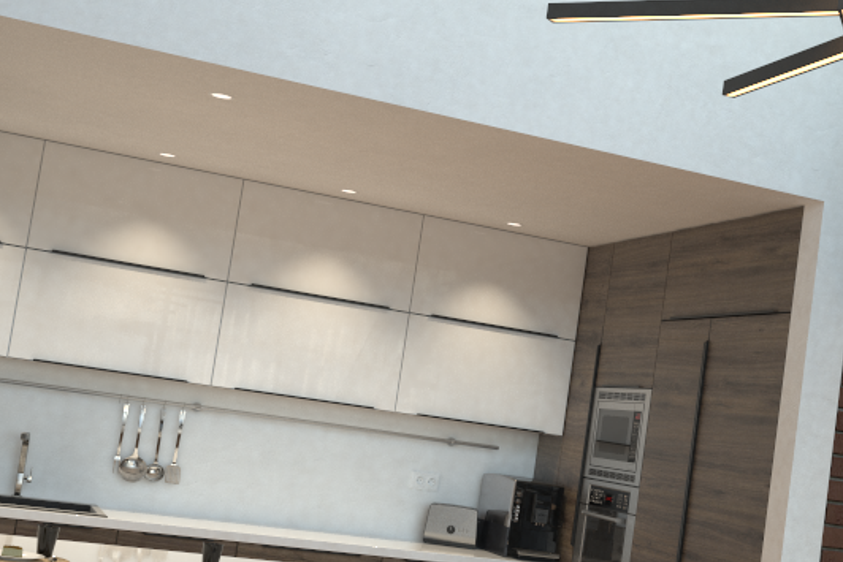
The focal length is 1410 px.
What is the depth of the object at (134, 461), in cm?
643.1
